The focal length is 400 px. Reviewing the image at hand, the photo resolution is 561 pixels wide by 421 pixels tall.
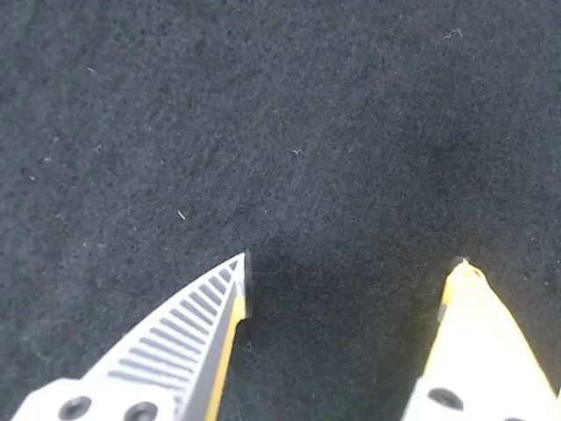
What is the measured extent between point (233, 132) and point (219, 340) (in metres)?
0.071

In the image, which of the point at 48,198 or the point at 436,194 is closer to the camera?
the point at 48,198

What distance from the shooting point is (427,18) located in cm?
15.0

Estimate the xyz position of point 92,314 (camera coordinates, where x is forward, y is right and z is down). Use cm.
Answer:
(12.9, -5.8, 3.5)

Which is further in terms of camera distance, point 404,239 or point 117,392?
point 404,239

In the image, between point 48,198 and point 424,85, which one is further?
point 424,85

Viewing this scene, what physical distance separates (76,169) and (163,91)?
0.124 feet

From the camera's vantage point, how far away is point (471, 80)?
0.153 meters

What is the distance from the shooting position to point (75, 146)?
0.129 meters

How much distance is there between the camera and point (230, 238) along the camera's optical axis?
137 mm

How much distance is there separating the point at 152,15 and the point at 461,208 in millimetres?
131

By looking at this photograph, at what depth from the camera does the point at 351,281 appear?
145 millimetres

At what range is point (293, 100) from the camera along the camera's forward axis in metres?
0.142

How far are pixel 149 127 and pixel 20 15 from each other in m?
0.053

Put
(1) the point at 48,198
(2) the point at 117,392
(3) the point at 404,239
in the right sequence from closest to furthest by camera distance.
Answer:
(2) the point at 117,392, (1) the point at 48,198, (3) the point at 404,239

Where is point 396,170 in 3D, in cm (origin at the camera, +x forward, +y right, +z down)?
(14.8, 4.7, -1.3)

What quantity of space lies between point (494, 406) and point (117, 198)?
0.115m

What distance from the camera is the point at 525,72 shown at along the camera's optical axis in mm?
157

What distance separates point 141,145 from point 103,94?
2.0 cm

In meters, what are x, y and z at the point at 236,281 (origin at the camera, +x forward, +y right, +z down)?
(0.116, -0.010, 0.022)

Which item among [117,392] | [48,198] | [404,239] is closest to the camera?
[117,392]

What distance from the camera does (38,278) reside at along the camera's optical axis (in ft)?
0.415

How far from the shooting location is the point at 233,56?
13.8 centimetres
